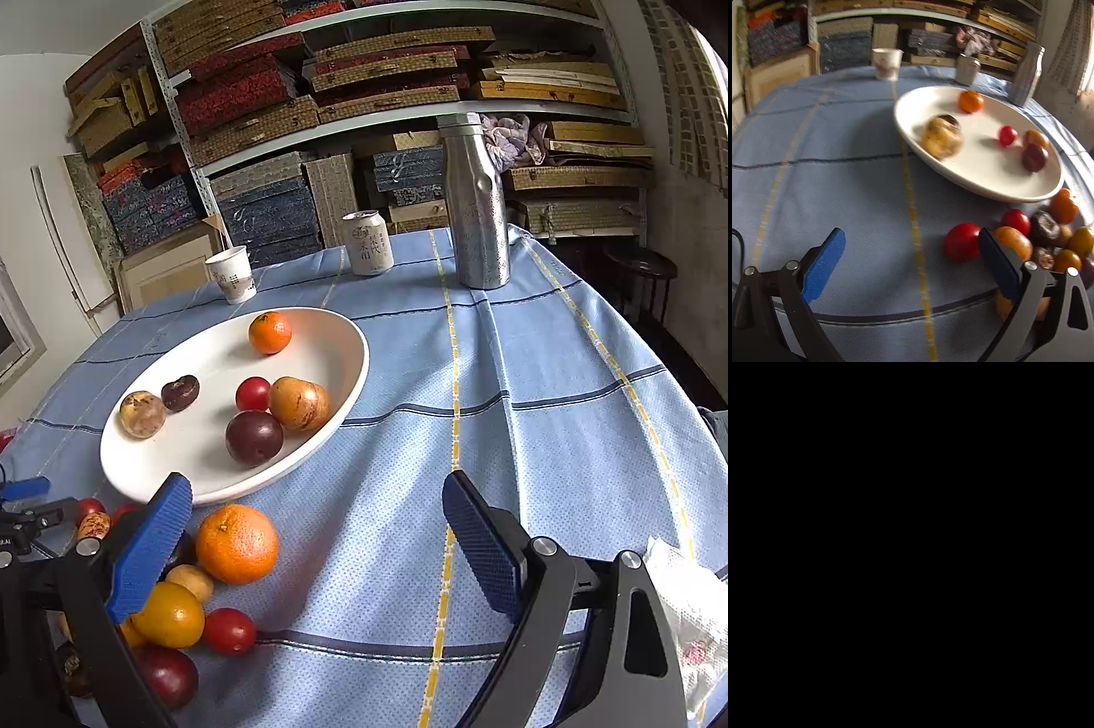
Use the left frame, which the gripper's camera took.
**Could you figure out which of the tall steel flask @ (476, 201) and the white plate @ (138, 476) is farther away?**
tall steel flask

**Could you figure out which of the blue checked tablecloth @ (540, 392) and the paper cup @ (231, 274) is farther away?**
paper cup

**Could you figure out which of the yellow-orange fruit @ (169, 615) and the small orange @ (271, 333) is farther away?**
small orange

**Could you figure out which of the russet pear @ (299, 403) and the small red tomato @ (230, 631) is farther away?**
russet pear

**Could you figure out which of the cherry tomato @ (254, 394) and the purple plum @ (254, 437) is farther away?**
cherry tomato

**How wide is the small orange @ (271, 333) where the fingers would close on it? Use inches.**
1.7

